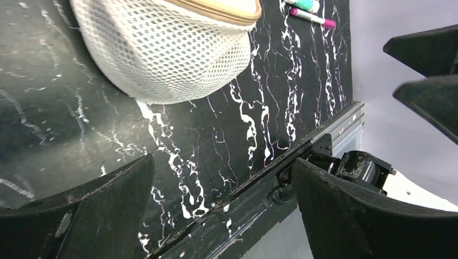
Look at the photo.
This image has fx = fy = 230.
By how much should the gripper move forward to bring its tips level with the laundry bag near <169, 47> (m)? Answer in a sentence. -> Only counting the approach direction, the laundry bag near <169, 47> is forward of the fingertip plane by 0.072m.
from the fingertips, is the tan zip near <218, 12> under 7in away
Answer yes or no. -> yes
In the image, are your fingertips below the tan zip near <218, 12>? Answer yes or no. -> Yes.
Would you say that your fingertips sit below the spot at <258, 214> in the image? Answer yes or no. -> No.
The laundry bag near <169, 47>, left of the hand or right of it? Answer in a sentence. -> Aligning the TCP with the laundry bag near <169, 47> requires a shift to the left.
